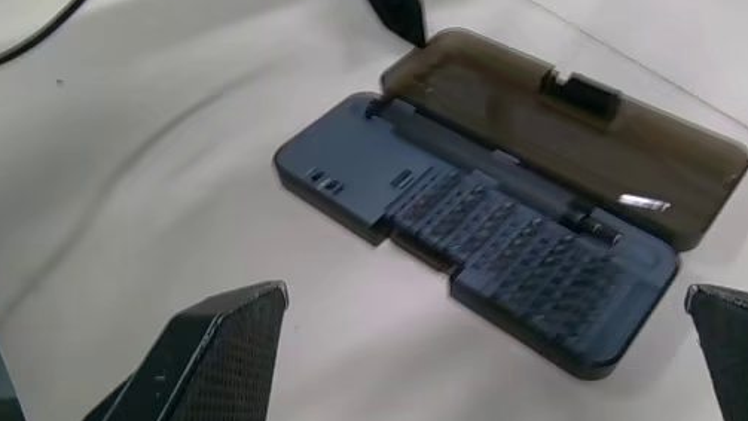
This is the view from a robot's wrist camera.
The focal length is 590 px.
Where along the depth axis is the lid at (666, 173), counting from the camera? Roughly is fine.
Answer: 12 inches
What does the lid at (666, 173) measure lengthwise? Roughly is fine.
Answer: 8 inches
